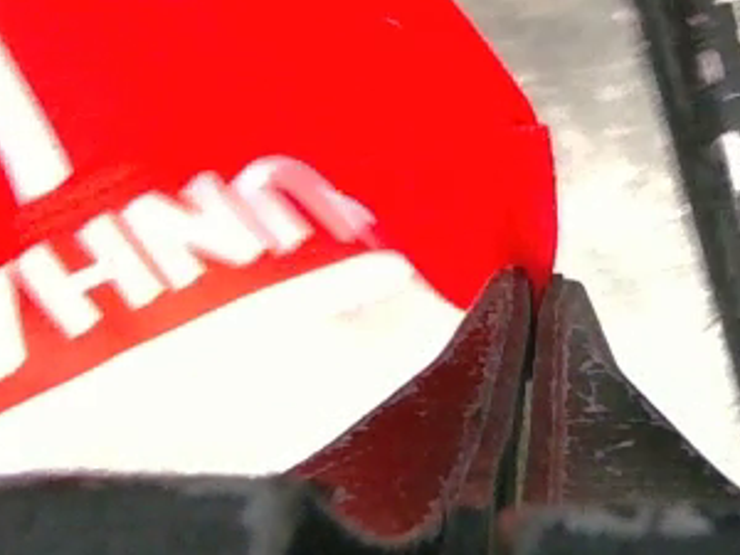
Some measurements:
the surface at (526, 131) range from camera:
7.7 inches
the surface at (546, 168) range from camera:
7.8 inches
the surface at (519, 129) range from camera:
7.7 inches
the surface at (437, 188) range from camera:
7.9 inches
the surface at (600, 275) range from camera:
8.2 inches
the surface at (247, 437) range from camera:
8.8 inches
